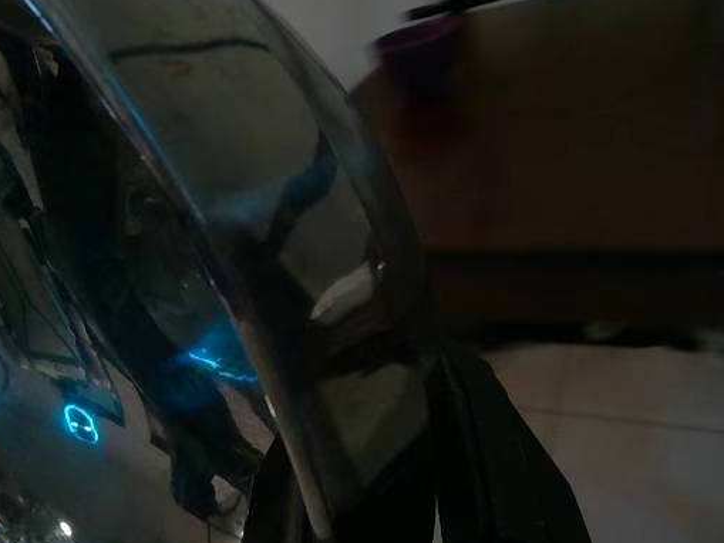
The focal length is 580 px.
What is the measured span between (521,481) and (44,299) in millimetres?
147

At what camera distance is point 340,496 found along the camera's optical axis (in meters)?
0.064

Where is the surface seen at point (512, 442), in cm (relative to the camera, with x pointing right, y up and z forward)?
(1.9, -2.2, 7.4)

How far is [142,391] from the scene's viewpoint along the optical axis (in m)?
0.164

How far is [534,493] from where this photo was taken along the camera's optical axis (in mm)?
68

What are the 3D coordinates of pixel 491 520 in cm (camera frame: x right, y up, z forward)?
(1.4, -2.8, 6.4)

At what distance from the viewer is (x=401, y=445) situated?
2.79 inches

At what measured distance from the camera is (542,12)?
2.711ft

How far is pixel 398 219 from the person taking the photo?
7.6 cm

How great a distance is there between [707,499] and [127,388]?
3.123 ft

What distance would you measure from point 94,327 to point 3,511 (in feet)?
0.253

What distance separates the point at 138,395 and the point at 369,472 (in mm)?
120

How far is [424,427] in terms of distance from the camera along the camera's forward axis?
0.244ft

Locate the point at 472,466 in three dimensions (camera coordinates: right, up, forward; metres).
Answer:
(0.013, -0.024, 0.070)

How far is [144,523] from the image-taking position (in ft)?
0.548

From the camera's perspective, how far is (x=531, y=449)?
0.074 m
